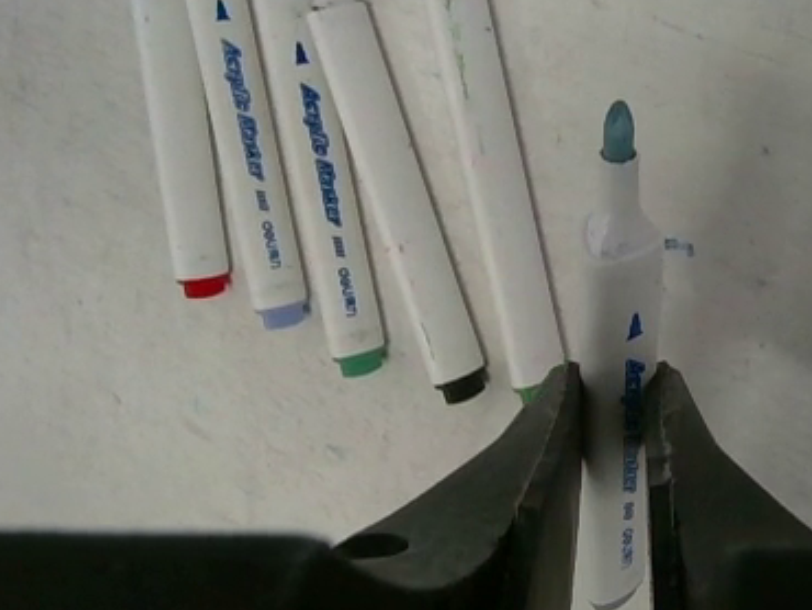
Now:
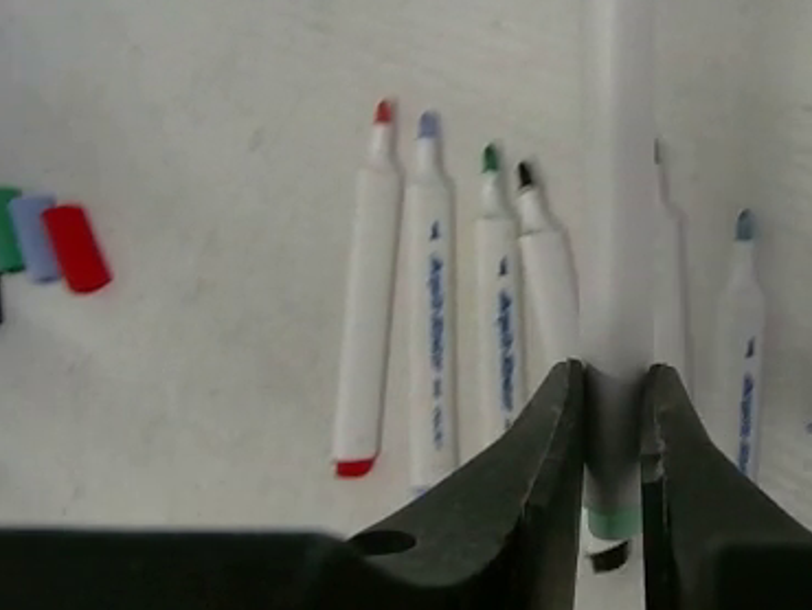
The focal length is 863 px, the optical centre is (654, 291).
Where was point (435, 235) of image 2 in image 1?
[222, 15]
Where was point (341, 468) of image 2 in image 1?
[188, 287]
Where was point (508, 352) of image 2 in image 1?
[324, 157]
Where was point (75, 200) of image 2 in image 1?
out of view
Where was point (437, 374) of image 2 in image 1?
[259, 184]
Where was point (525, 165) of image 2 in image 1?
out of view
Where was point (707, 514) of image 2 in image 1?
on the gripper
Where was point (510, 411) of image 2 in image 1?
[338, 226]
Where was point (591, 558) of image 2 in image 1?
[447, 386]
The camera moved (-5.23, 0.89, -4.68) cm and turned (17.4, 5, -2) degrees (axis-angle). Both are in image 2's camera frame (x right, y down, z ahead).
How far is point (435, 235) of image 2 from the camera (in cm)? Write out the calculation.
Match in image 1: (222, 15)
Lens distortion: small
Corrected for the turn = (222, 15) rotated by (-17.4, -5, 2) degrees = (154, 264)
Disparity in x = 154 - 435 = -281 px
Pixels from centre = 154 - 654 = -500 px
Depth = (focal length * move right - pixels from centre * move ahead) / disparity = (863 * (-5.23) - (-500) * (-4.68)) / (-281) = (-4513.49 - 2340) / (-281) = -6853.49 / (-281) = 24.4 cm
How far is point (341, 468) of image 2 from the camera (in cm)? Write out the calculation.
Match in image 1: (188, 287)
Lens distortion: small
Corrected for the turn = (188, 287) rotated by (-17.4, -5, 2) degrees = (57, 545)
Disparity in x = 57 - 341 = -284 px
Pixels from centre = 57 - 654 = -597 px
Depth = (focal length * move right - pixels from centre * move ahead) / disparity = (863 * (-5.23) - (-597) * (-4.68)) / (-284) = (-4513.49 - 2793.96) / (-284) = -7307.45 / (-284) = 25.7 cm
